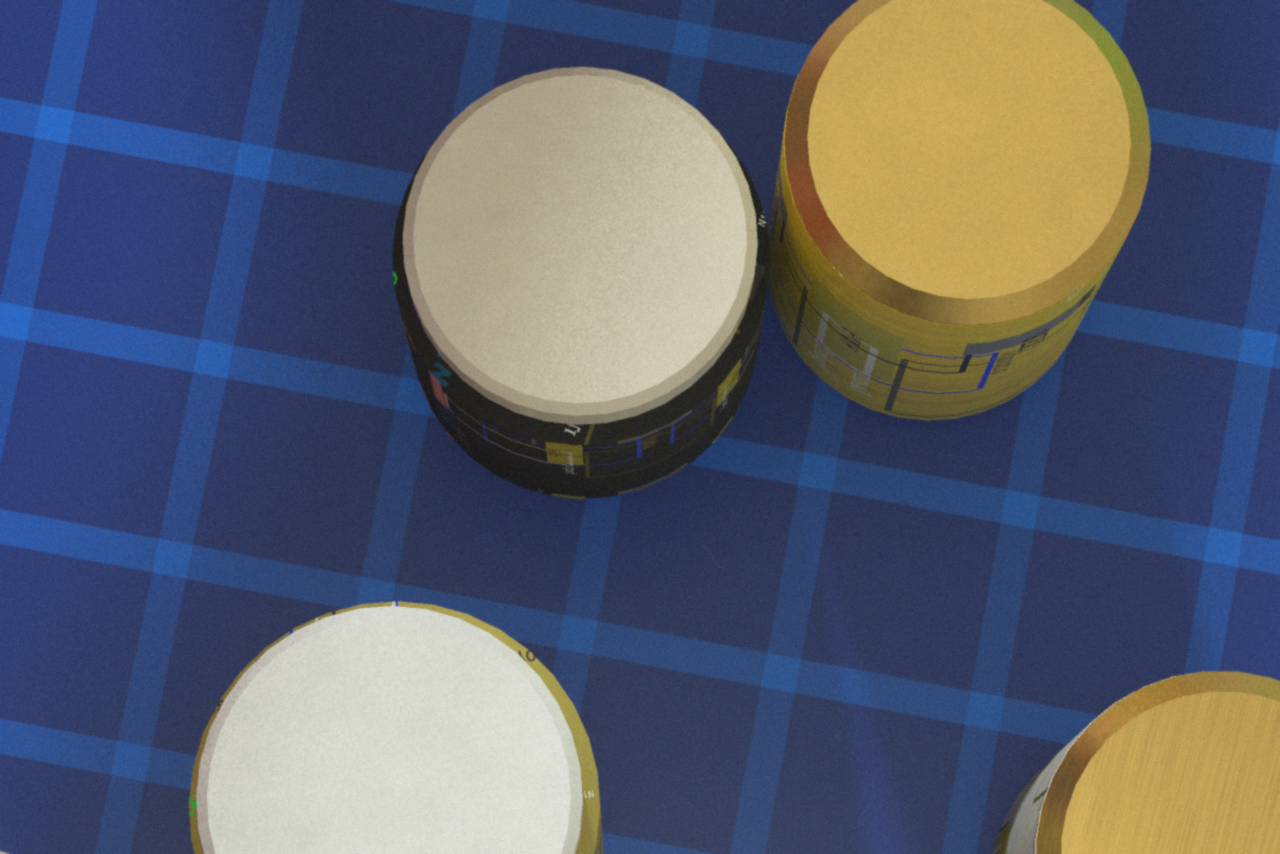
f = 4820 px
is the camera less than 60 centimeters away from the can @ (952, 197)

no

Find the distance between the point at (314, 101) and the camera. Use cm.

99.0

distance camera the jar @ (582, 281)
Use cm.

88.3

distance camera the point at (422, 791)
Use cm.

81.8

